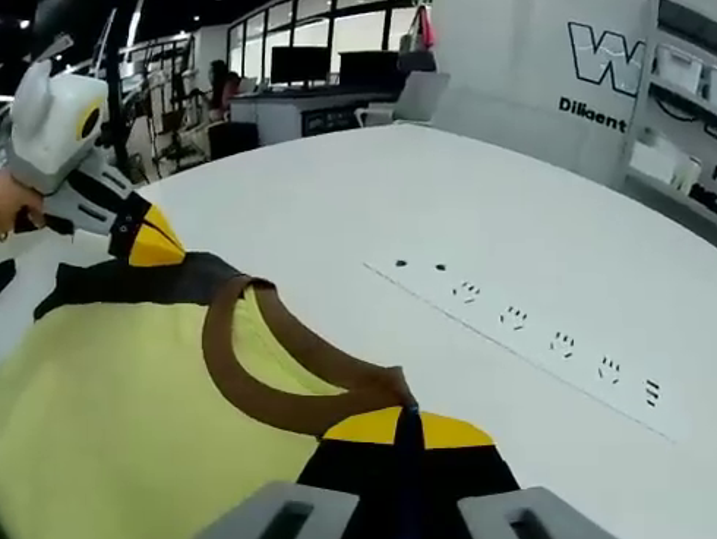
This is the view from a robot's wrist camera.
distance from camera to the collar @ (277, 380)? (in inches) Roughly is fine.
I'd estimate 6 inches.

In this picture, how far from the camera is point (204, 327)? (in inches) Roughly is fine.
Looks like 7 inches.

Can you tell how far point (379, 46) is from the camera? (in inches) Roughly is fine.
About 113 inches from the camera.

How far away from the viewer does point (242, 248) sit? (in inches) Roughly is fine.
Close to 11 inches.

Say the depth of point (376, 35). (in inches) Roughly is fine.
Its depth is about 112 inches.

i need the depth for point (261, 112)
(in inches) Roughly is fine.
I'd estimate 80 inches.

